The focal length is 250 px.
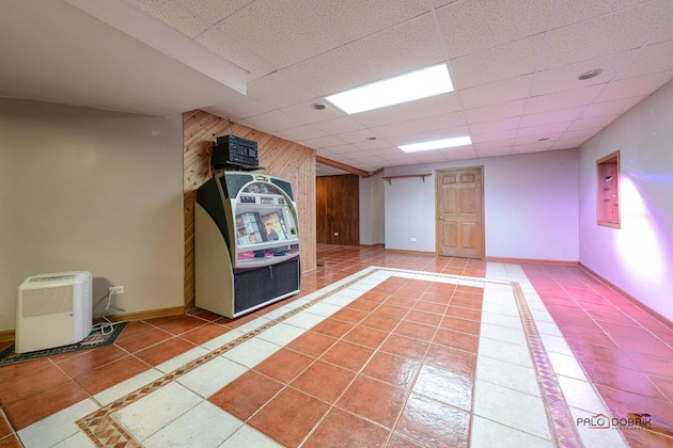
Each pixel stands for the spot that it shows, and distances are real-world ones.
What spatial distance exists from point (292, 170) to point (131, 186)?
8.19ft

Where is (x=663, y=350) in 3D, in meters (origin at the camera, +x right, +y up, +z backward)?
(2.80, -1.08, -2.13)

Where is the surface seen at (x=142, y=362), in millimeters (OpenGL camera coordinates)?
(-1579, -1127, -2047)

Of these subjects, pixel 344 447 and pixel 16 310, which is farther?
pixel 16 310

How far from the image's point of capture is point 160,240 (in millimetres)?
3000

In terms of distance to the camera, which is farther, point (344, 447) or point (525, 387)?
point (525, 387)

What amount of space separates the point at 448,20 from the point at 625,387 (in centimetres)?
282

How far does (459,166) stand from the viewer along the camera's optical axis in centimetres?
653

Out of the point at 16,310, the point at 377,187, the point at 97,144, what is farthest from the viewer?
the point at 377,187

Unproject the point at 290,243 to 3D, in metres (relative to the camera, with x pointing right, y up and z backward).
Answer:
(-0.64, -0.27, -3.46)

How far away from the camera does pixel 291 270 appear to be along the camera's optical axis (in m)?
3.56

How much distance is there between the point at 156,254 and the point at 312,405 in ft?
8.42

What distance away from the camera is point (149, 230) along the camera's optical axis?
2.94 m

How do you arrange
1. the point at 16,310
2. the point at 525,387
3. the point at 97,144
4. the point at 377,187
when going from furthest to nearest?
the point at 377,187, the point at 97,144, the point at 16,310, the point at 525,387

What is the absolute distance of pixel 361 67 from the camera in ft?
7.75

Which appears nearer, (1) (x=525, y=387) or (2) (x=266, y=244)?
(1) (x=525, y=387)

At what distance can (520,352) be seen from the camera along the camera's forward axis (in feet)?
6.94

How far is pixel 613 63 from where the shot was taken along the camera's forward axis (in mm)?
2274

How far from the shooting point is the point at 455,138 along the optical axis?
465 cm

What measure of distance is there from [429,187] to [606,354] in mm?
5320

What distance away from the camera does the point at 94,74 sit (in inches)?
80.1

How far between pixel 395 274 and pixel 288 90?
143 inches

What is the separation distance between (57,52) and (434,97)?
11.0 feet
